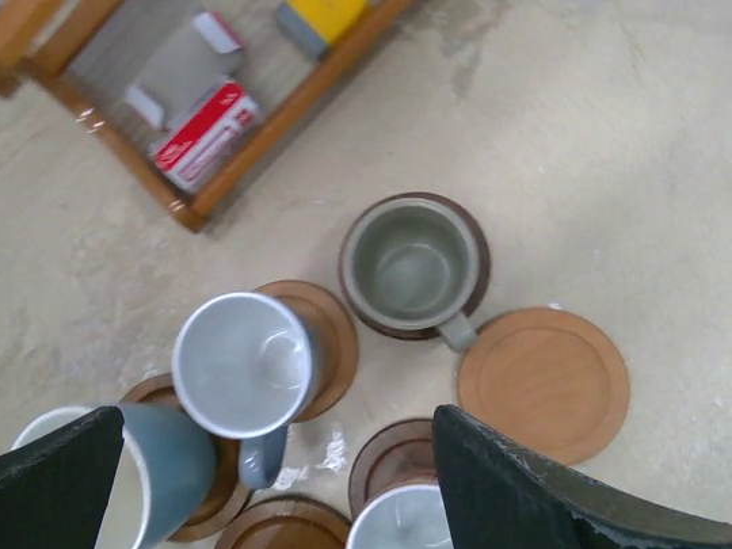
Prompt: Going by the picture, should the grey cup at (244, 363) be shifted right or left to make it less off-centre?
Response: Right

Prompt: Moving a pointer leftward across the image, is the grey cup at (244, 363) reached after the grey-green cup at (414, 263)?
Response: Yes

